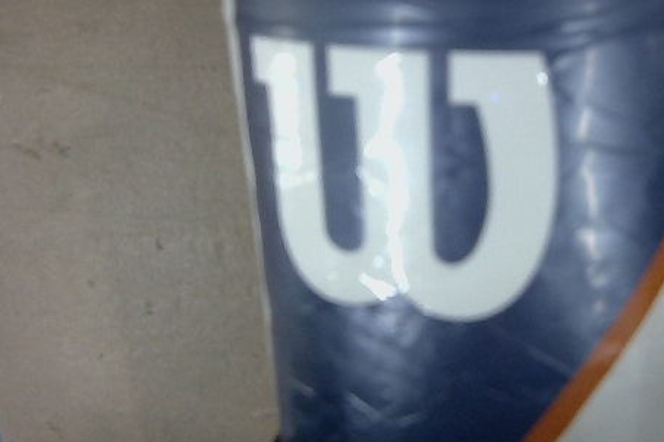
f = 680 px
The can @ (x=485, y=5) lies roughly 9.8 centimeters from the fingertips.
